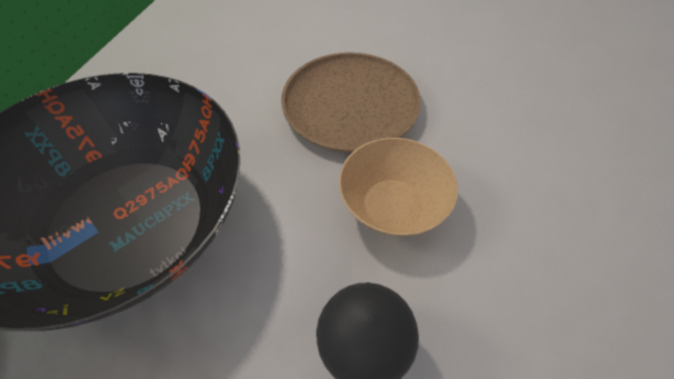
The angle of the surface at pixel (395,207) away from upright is 90 deg.
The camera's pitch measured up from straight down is 34 deg.
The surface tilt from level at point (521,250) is 0 deg.
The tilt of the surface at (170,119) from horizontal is 54 deg.
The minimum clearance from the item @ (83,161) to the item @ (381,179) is 8.0 cm.
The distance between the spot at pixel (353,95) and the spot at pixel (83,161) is 26.6 cm.
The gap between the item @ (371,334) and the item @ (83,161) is 8.6 cm.
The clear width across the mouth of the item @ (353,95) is 13.6 cm.
